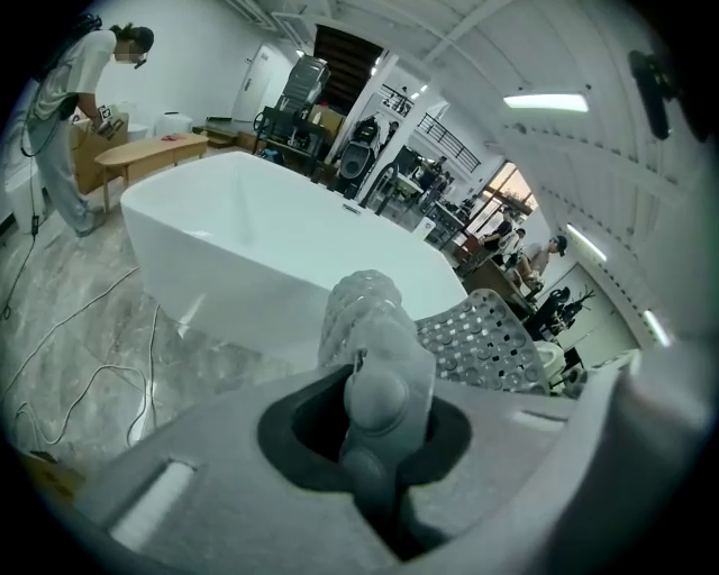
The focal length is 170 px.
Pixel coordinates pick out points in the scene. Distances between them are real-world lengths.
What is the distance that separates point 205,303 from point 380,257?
35.69 inches

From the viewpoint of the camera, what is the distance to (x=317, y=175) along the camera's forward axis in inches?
32.13

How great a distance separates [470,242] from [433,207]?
1.364m

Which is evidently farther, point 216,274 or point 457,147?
point 457,147

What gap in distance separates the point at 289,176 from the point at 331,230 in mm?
374

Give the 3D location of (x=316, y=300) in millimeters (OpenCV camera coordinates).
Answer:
(-102, 43, 404)

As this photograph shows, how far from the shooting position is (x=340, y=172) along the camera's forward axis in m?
1.960

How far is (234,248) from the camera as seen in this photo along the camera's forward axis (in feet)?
1.002

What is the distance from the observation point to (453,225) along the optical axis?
328.3cm

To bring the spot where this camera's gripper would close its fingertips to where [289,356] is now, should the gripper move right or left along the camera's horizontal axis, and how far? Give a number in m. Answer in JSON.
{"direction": "left", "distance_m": 0.308}

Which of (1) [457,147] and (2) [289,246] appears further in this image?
(1) [457,147]

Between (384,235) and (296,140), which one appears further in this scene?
(296,140)

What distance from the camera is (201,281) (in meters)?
0.369

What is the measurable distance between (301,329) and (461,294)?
837mm

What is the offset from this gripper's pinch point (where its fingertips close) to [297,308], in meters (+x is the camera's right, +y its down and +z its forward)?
(-0.169, 0.014, 0.319)

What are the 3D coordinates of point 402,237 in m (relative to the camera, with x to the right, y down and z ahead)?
(0.269, -0.276, 0.994)

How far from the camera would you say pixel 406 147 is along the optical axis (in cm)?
257.8

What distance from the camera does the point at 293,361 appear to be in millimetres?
711

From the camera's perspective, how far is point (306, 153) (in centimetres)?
220.5

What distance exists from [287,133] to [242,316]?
3.134 meters

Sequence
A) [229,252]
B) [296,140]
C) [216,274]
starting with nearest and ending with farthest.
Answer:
[229,252]
[216,274]
[296,140]

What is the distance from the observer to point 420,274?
3.638 ft

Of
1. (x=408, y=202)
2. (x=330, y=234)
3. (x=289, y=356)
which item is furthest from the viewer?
(x=408, y=202)

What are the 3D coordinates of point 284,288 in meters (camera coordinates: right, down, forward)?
(-0.171, 0.012, 0.377)

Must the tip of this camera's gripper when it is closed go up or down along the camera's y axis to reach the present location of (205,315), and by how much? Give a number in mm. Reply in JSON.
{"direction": "down", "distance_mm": 65}

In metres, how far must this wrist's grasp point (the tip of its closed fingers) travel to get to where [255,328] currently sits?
0.556

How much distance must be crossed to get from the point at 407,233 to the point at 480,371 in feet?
3.101
